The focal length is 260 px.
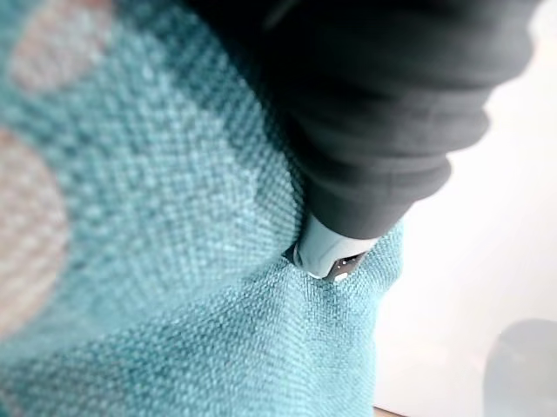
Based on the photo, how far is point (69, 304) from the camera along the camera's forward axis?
6.2 cm

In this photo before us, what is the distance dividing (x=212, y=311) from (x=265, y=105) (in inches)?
2.55

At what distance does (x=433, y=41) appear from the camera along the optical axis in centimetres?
5.0

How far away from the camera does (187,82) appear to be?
6.4 centimetres

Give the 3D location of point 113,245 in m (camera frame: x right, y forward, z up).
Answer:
(-0.040, 0.062, -0.007)

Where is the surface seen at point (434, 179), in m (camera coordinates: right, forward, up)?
(0.042, 0.073, 0.010)

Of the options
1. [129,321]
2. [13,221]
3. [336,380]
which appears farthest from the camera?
[336,380]

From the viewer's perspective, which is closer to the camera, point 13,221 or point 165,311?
point 13,221

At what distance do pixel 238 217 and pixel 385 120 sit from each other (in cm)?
4.6

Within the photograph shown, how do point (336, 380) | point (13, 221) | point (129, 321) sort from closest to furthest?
point (13, 221), point (129, 321), point (336, 380)

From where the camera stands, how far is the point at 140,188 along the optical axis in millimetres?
63

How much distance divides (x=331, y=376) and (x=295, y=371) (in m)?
0.02

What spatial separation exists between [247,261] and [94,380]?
0.05 metres

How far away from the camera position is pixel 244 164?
0.07 m

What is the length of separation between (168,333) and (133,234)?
0.03 metres

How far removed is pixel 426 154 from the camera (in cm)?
6.7

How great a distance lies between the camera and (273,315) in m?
0.09

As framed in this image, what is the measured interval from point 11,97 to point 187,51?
35mm

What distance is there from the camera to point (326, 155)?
0.238 feet

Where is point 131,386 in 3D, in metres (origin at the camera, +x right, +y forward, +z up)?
(-0.041, 0.070, -0.045)

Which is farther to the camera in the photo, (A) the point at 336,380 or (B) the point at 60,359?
(A) the point at 336,380

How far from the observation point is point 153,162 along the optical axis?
6.3 cm

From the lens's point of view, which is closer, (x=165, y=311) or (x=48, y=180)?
(x=48, y=180)
